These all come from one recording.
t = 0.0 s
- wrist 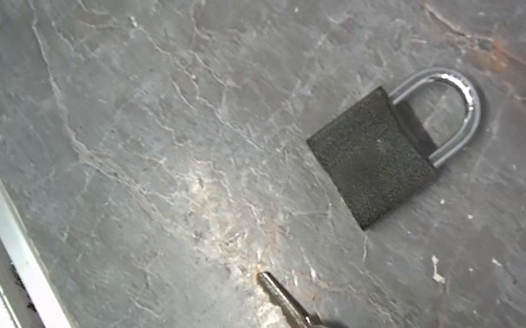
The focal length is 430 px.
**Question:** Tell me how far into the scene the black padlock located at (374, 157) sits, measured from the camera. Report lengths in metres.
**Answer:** approx. 0.125 m

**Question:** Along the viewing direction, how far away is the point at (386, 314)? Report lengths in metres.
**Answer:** approx. 0.128 m

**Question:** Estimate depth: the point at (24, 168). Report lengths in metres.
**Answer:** approx. 0.182 m

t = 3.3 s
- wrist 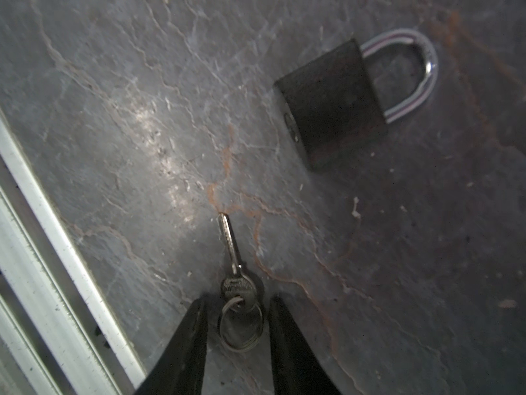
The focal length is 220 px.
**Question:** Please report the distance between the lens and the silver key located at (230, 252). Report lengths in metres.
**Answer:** approx. 0.094 m

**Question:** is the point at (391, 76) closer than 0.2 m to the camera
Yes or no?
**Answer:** yes

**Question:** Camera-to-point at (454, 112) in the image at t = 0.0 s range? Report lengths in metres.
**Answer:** approx. 0.131 m

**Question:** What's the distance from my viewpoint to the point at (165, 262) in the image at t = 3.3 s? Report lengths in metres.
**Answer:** approx. 0.093 m

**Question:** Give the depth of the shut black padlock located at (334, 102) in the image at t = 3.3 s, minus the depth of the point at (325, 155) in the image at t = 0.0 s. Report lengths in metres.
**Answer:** -0.056 m

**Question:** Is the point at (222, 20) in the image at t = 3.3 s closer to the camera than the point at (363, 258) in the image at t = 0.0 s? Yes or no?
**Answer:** yes

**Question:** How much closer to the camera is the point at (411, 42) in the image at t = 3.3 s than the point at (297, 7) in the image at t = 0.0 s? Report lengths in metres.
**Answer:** 0.071 m

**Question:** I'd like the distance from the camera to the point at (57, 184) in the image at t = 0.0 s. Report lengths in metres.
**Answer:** approx. 0.176 m

